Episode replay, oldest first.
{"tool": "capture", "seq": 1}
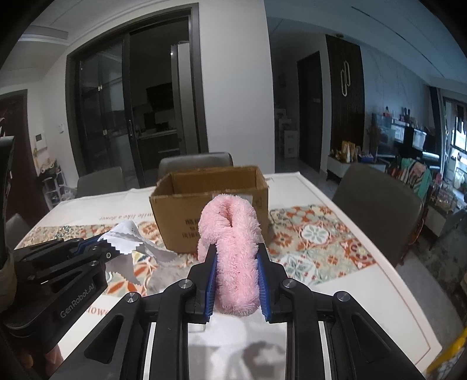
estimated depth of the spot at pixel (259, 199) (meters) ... 0.3
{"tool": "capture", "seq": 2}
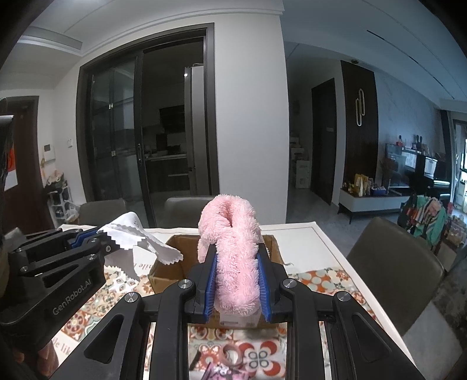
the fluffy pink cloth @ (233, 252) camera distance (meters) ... 0.1
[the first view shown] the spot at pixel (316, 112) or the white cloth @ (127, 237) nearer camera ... white cloth @ (127, 237)
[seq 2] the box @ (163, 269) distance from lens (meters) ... 0.3
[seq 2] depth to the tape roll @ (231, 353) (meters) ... 0.2
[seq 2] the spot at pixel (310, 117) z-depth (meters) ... 3.3
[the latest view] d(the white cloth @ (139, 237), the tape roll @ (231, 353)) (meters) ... 0.3
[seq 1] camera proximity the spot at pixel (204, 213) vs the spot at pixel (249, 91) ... spot at pixel (204, 213)
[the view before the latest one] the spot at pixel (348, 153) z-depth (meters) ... 2.0
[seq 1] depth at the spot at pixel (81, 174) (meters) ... 1.5
